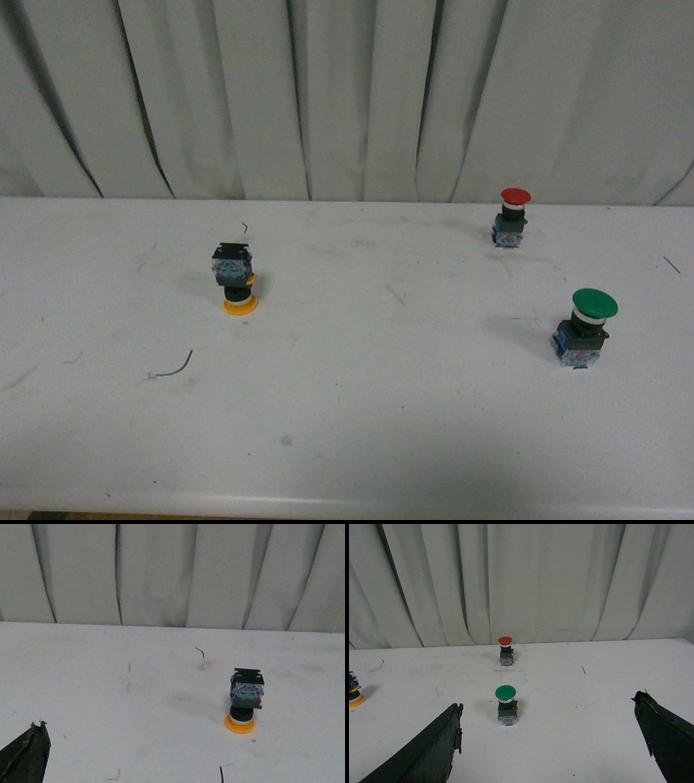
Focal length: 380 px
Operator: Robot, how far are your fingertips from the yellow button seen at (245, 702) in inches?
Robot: 14.3 in
